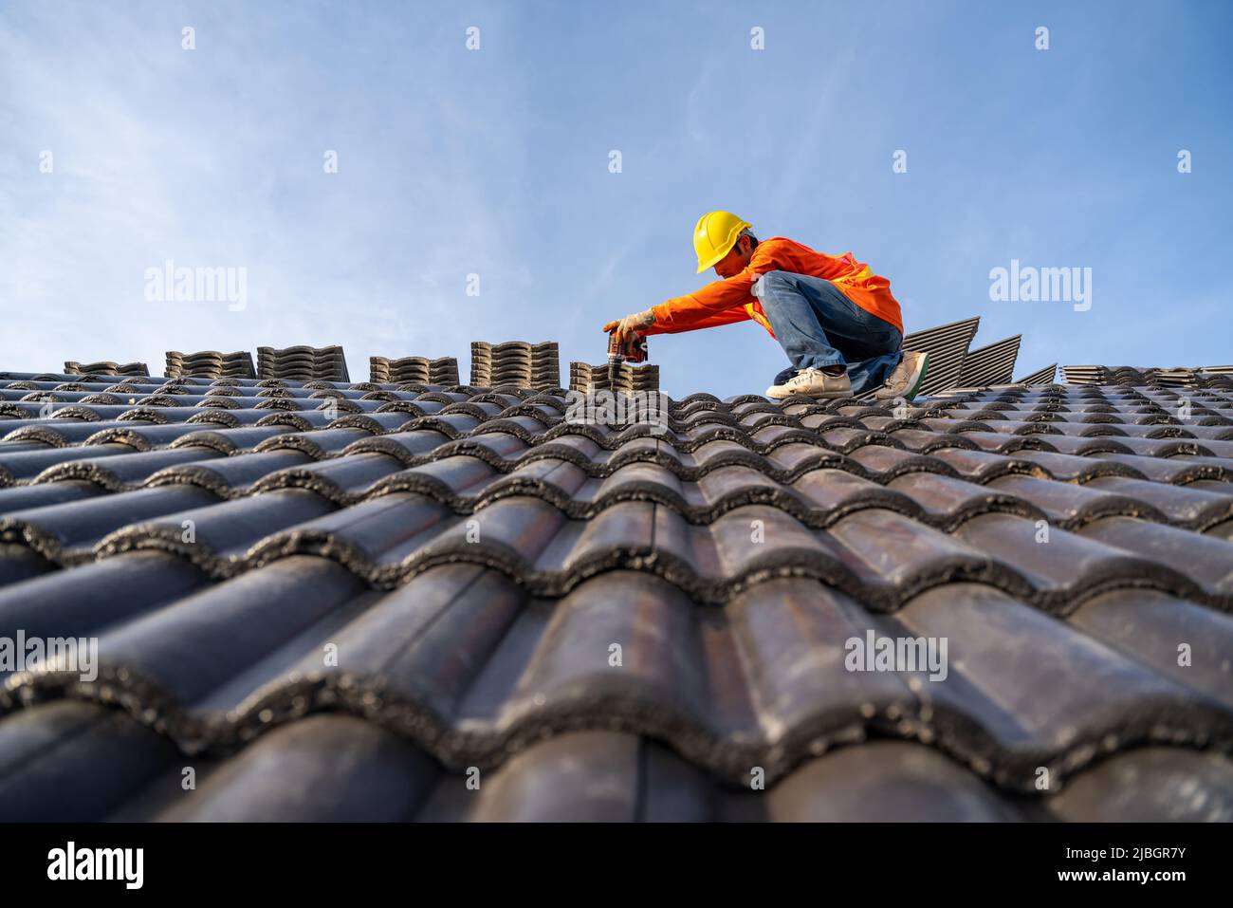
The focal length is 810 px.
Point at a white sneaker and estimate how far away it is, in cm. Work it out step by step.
Position in the image: (813, 385)
Endpoints: (767, 389), (851, 382)
Apparent size = sqrt((851 - 767)^2 + (389 - 382)^2) = 84 px
Real size ≈ 28.5 cm
Distance = focal length * real size / apparent size = 810 * 28.5 / 84 = 274.8 cm
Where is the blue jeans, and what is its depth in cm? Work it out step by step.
Position in the image: (827, 329)
Endpoints: (753, 284), (892, 370)
Apparent size = sqrt((892 - 753)^2 + (370 - 284)^2) = 163 px
Real size ≈ 56.9 cm
Distance = focal length * real size / apparent size = 810 * 56.9 / 163 = 282.8 cm
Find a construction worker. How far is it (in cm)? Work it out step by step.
Position in the image: (796, 312)
Endpoints: (699, 273), (926, 364)
Apparent size = sqrt((926 - 699)^2 + (364 - 273)^2) = 245 px
Real size ≈ 85.8 cm
Distance = focal length * real size / apparent size = 810 * 85.8 / 245 = 283.7 cm
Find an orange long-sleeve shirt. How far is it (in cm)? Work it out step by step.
Position in the image: (775, 259)
Endpoints: (653, 308), (886, 279)
Apparent size = sqrt((886 - 653)^2 + (308 - 279)^2) = 235 px
Real size ≈ 82.3 cm
Distance = focal length * real size / apparent size = 810 * 82.3 / 235 = 283.7 cm
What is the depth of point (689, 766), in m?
0.92
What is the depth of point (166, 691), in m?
0.96
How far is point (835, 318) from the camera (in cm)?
282.3
